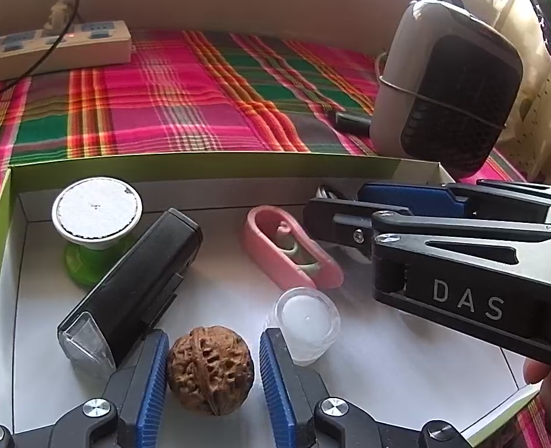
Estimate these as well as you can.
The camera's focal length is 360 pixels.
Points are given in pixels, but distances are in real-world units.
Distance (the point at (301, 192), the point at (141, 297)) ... 4 inches.
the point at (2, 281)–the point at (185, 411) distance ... 3 inches.
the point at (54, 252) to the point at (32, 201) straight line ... 1 inch.
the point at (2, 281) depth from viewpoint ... 4 inches.
